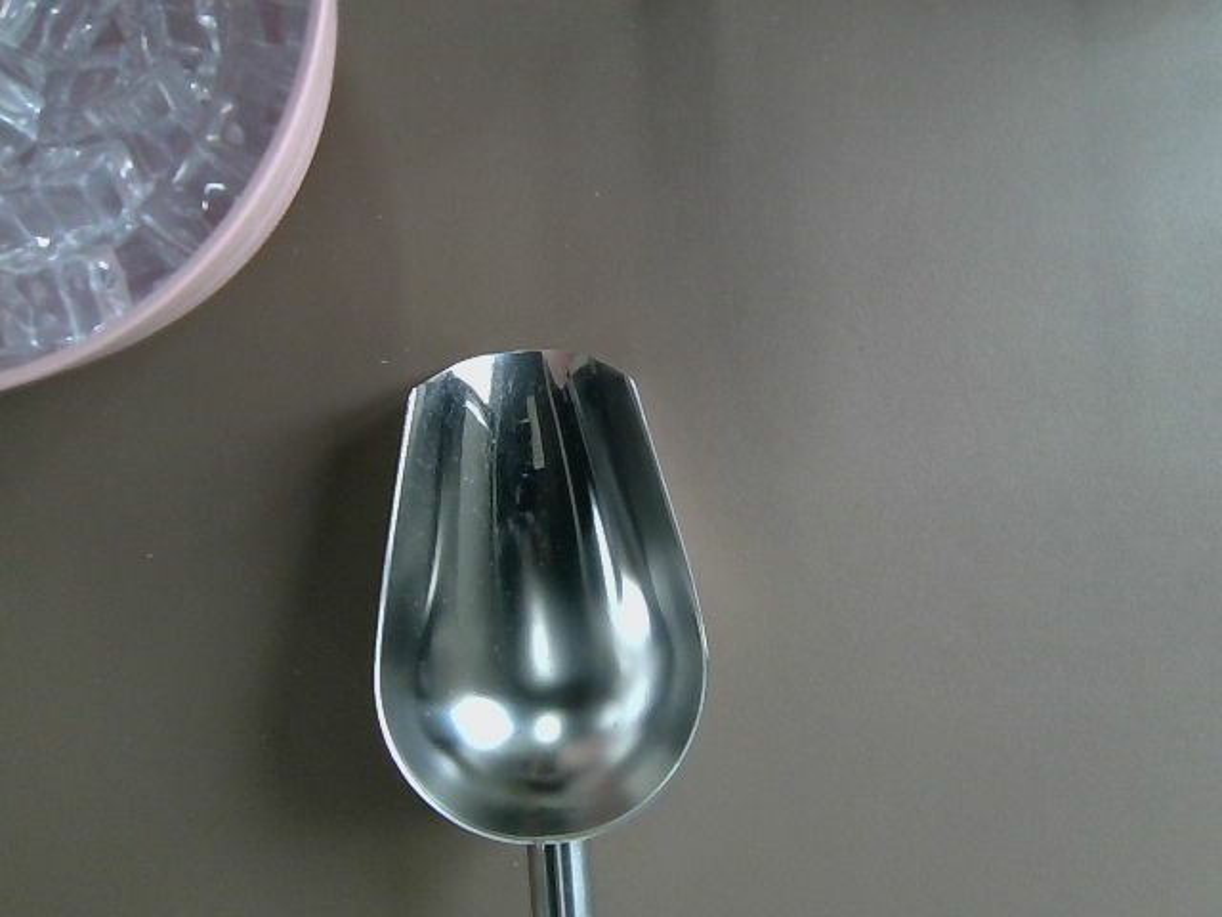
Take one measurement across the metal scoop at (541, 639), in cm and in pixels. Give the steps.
Real size ≈ 14.9 cm
Opposite edges: (526, 844), (564, 354)
Size in pixels = √((564 - 526)² + (844 - 354)²) = 491 px
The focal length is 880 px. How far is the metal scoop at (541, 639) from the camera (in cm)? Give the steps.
Depth = focal length · real size / size in pixels = 880 · 14.9 / 491 = 26.7 cm
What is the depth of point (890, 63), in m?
0.300
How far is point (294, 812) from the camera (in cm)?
30.1
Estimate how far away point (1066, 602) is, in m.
0.314
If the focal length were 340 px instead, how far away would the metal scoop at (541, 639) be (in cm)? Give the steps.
Depth = focal length · real size / size in pixels = 340 · 14.9 / 491 = 10.3 cm
